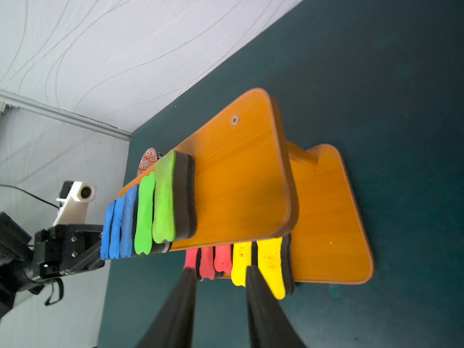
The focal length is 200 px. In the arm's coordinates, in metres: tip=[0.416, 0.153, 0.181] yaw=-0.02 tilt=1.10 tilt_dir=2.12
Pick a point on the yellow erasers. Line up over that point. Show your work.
Yellow erasers: at (270, 264)
Where the gripper would land: (334, 270)
Error right in the picture ≈ -0.057 m
Error up in the picture ≈ 0.004 m
Picture right, in the arm's axes = (cos(yaw), sin(yaw)) = (cos(-0.02), sin(-0.02)) = (1.000, -0.020)
Picture up, in the arm's axes = (-sin(yaw), cos(yaw)) = (0.020, 1.000)
Move = error right × picture right + error up × picture up = -0.057 × (1.000, -0.020) + 0.004 × (0.020, 1.000) = (-0.057, 0.005) m
Target = tip + move = (0.416, 0.153) + (-0.057, 0.005) = (0.359, 0.158) m
Length of the move = √((-0.057)² + 0.005²) = 0.057 m
Lined up already (within 0.02 m)? 0.057 ≥ 0.02, so no
